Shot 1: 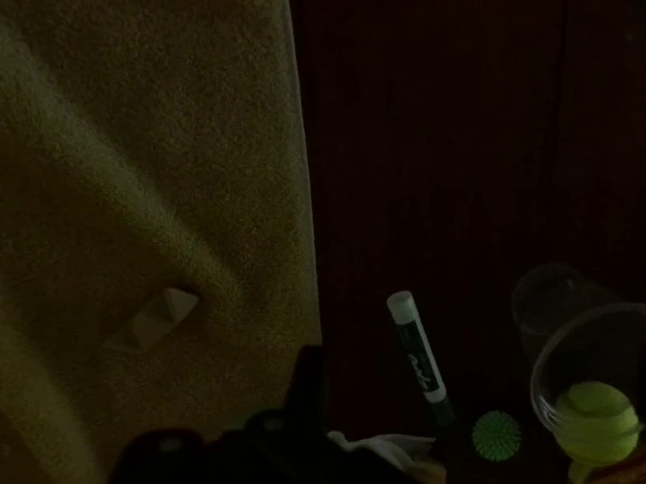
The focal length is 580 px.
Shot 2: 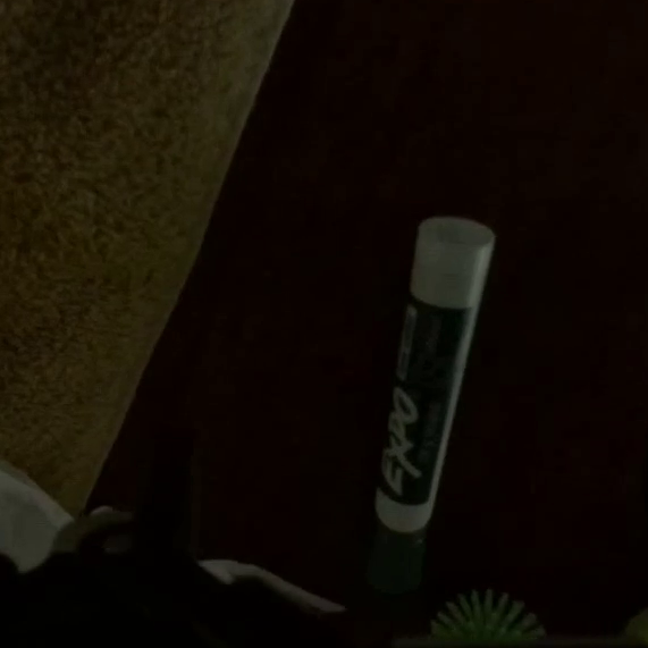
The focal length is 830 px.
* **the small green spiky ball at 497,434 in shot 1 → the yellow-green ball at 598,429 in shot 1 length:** 7.6cm.
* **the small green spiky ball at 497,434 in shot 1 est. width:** 4.1cm.
